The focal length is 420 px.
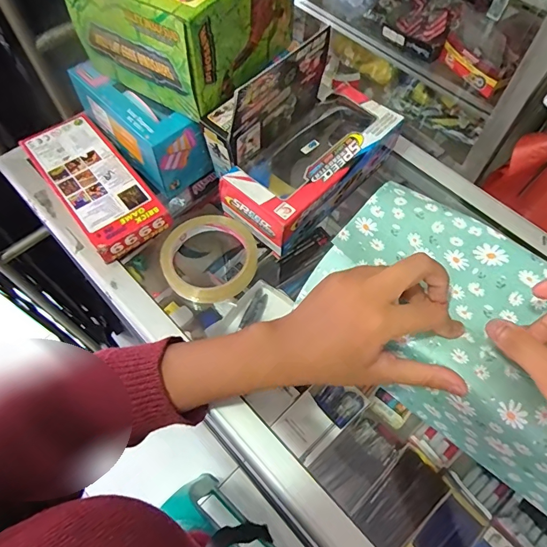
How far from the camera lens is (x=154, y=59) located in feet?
1.200

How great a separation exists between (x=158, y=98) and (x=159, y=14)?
103 millimetres

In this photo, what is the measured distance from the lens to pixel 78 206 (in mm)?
424

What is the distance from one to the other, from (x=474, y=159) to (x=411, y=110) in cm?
31.8

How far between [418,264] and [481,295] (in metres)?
0.077

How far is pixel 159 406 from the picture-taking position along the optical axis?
316 mm

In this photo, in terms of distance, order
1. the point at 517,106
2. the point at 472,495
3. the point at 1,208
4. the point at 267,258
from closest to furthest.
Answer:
the point at 472,495 → the point at 267,258 → the point at 517,106 → the point at 1,208

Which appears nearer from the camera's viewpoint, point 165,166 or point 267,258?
point 165,166

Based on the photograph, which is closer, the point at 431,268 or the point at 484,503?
the point at 431,268

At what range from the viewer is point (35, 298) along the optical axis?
843 millimetres

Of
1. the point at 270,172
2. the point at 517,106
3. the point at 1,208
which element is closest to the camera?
the point at 270,172

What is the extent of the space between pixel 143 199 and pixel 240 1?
0.204 meters

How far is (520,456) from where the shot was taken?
0.932 ft

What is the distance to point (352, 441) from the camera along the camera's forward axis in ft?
1.794

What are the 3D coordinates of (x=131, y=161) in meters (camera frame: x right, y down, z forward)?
(-0.161, -0.128, 0.476)

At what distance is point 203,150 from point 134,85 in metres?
0.092

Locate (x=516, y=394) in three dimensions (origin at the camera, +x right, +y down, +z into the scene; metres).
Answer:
(0.156, 0.078, 0.269)

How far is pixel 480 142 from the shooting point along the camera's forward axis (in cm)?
87.8

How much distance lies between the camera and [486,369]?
0.278 m

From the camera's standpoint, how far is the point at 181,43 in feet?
1.094

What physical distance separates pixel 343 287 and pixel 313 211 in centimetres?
15.8

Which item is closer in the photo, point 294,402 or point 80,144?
point 80,144

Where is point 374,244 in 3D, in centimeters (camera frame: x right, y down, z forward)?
(7.9, -2.2, 32.7)
